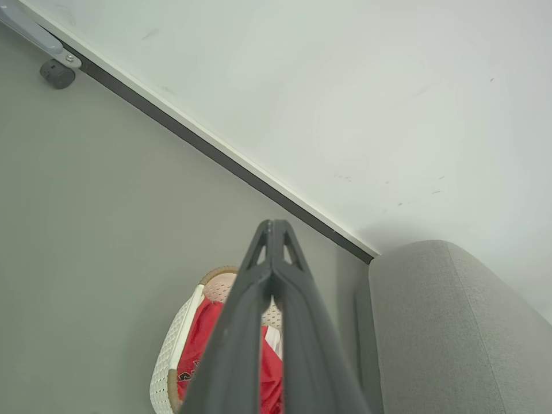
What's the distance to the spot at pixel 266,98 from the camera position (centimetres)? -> 65.0
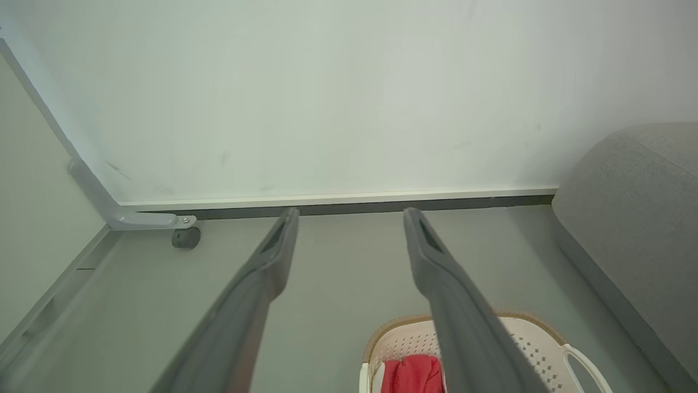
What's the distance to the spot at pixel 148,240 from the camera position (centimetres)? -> 66.9
